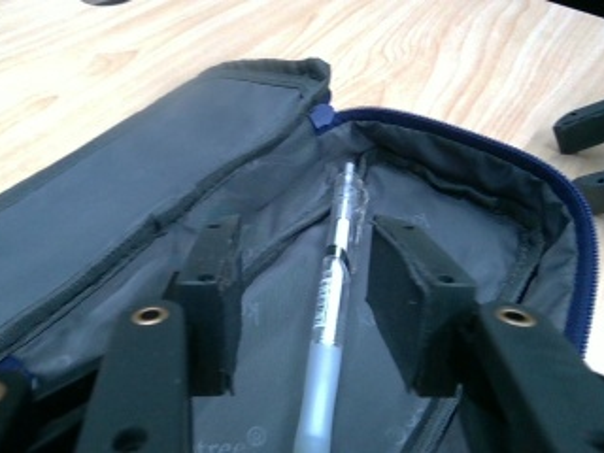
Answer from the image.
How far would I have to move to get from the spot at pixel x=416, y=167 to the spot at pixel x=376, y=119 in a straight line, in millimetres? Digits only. 34
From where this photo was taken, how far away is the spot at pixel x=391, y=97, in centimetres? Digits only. 27.4
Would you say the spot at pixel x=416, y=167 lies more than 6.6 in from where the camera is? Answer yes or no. yes
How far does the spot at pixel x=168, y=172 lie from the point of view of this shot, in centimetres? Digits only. 17.3
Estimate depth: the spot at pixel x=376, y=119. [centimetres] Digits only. 20.1
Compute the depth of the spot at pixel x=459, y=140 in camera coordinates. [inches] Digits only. 7.3
